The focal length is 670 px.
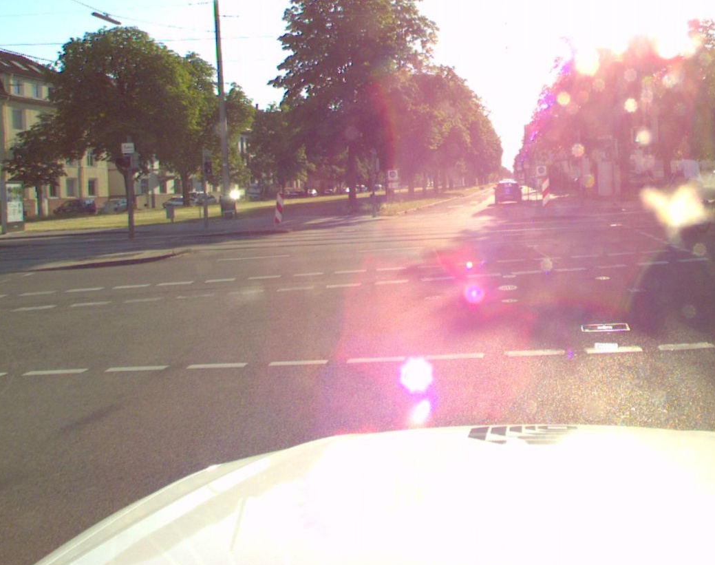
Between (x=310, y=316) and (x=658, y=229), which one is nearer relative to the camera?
(x=310, y=316)

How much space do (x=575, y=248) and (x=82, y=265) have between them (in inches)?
396

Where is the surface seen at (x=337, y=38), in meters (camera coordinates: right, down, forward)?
(-1.09, -14.14, 38.99)

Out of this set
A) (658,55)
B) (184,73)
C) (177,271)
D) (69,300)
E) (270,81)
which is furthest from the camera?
(184,73)

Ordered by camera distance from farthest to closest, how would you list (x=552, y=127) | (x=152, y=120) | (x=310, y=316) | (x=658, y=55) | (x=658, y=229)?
1. (x=152, y=120)
2. (x=552, y=127)
3. (x=658, y=55)
4. (x=658, y=229)
5. (x=310, y=316)

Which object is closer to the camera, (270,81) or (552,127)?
(270,81)

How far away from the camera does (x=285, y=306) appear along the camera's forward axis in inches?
355

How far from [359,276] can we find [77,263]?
7391 mm

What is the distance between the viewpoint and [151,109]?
194 ft

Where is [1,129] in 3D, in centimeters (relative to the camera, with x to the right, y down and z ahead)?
(-3170, -1458, 6959)

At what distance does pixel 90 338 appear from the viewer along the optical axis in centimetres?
811

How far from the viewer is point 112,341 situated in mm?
7856

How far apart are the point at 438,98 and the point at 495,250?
3566 centimetres

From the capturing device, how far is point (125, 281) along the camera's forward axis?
12.9 m

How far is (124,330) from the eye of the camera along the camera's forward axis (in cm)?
835

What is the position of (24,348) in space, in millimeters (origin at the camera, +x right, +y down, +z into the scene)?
(-3182, 562, 7849)

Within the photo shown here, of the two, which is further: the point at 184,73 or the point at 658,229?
the point at 184,73

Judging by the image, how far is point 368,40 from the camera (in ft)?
115

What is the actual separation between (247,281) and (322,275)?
3.86 feet

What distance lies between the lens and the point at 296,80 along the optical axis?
120ft

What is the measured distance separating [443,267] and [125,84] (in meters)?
55.3

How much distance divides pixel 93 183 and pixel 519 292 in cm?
8142

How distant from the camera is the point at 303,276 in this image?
458 inches
